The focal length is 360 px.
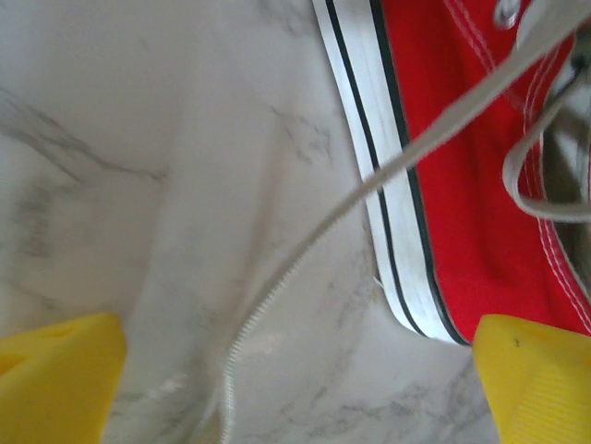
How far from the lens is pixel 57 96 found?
0.282ft

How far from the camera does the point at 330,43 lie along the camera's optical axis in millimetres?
127

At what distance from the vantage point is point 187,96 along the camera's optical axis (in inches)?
4.09

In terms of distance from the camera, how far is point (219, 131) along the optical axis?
11.0cm

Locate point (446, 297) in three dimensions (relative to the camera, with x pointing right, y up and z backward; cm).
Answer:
(5.5, -2.8, -13.0)

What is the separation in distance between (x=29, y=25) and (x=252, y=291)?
0.296ft

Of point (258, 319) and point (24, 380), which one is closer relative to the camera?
point (24, 380)

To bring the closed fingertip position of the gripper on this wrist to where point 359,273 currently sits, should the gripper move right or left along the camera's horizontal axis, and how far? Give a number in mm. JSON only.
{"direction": "right", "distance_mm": 25}

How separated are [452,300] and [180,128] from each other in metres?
0.11

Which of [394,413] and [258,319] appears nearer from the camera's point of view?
[258,319]

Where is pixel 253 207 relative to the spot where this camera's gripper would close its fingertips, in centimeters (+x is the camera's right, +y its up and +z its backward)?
(-1.4, 3.4, -2.2)

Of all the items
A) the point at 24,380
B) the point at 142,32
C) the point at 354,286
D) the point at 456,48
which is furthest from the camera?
the point at 354,286

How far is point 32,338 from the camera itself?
7.8 cm

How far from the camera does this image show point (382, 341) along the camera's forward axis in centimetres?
15.5

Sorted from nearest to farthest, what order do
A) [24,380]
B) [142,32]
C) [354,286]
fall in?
[24,380] < [142,32] < [354,286]

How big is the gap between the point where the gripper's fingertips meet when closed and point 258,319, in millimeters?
27

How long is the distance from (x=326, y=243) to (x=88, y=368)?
0.275ft

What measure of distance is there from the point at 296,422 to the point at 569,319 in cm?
10.0

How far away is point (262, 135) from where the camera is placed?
11.8 centimetres

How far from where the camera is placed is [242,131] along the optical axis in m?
0.11

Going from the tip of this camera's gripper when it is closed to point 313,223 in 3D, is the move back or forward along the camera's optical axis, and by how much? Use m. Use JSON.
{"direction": "forward", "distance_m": 0.036}

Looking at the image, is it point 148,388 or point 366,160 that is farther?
point 366,160

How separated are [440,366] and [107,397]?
0.15 meters

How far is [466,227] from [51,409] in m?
0.12

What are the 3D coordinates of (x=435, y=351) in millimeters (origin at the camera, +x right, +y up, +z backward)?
(70, -64, -178)

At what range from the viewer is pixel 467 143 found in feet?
0.39

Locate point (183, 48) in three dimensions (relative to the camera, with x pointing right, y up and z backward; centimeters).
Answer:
(-3.2, 4.9, -10.3)
